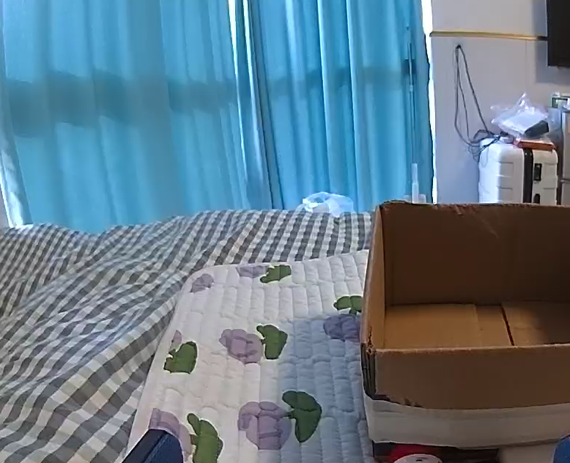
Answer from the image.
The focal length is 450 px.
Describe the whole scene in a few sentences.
A room has blue curtains along the back and a bed-like surface with a checkered cover in front of them. A white quilted mat with purple and green shapes lies on the cover, with a brown cardboard box on the right. A white suitcase stands by the wall in the background.

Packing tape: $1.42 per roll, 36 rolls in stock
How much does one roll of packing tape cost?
One roll of packing tape costs $1.42.

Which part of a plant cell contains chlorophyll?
The chloroplasts

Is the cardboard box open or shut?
The cardboard box is open at the top.

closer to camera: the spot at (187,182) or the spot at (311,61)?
The spot at (187,182)

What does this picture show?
It shows a cardboard box on a patterned quilted mat over a checkered cover, in a room with blue curtains.

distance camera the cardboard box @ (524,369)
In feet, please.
About 0.7 feet

